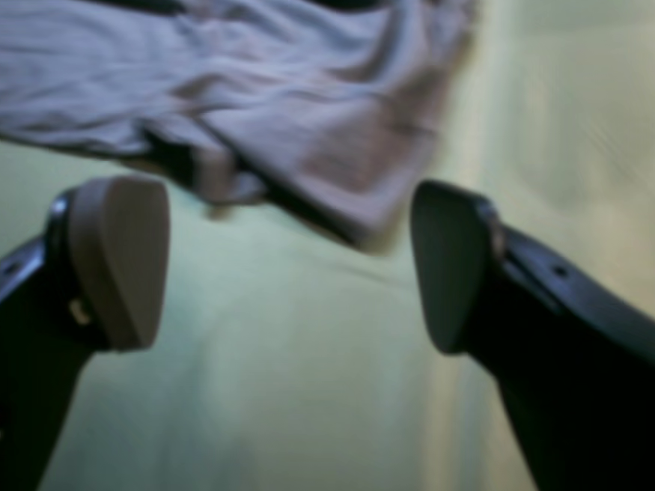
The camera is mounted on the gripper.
How far does the t-shirt located at [183, 81] lie from the point of view of this shot, in cm? Return JSON. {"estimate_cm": 31.9}
How far are the t-shirt located at [183, 81] and point [260, 77] from each other, in cm? Return JSON. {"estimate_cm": 6.3}
depth from camera for point [382, 259]
(in cm) Return JSON. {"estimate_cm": 24.9}
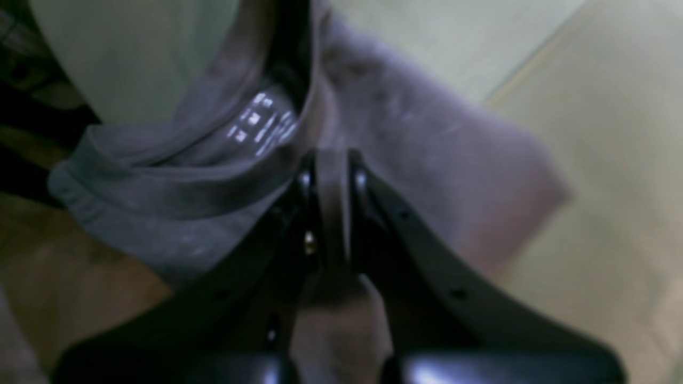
How far does point [449, 74] lie from the point of view of this shot, in cm? Return JSON. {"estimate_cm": 20.1}
How far are point [391, 221] and point [449, 74] from each other, in cm? Return JSON. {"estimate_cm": 16.2}
depth from camera for point [448, 272]
(in cm) Return JSON. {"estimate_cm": 6.3}
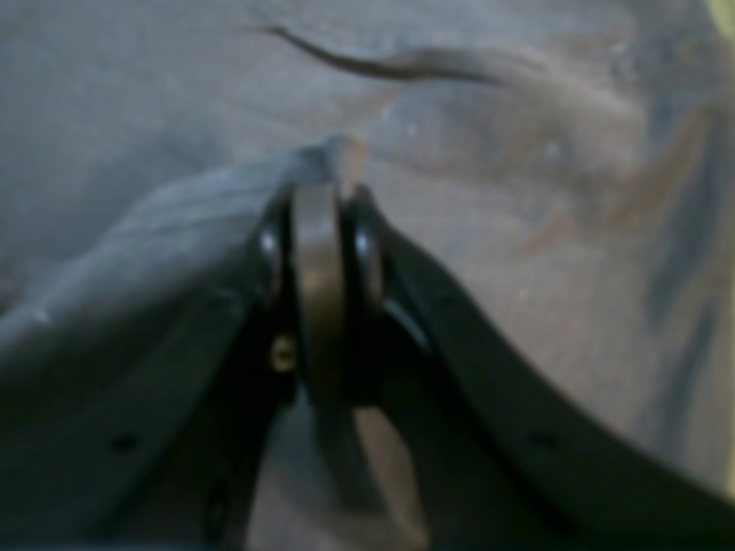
How far does point [711, 45] lie from the point of view of this shot, in cm? Return JSON. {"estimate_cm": 16.6}
How far are point [666, 183] and point [543, 456] from each other, in cm? Return JSON. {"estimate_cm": 13.6}
depth from camera for point [543, 456]
(in cm) Return JSON. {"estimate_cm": 5.7}
